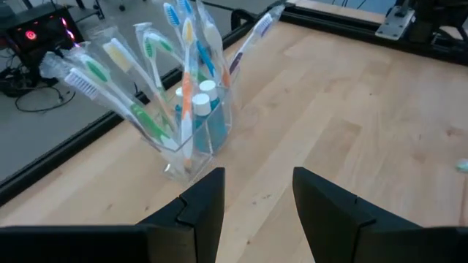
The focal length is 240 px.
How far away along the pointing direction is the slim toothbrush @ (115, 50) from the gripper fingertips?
Approximately 5.7in.
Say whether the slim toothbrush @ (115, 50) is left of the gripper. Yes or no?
Yes.
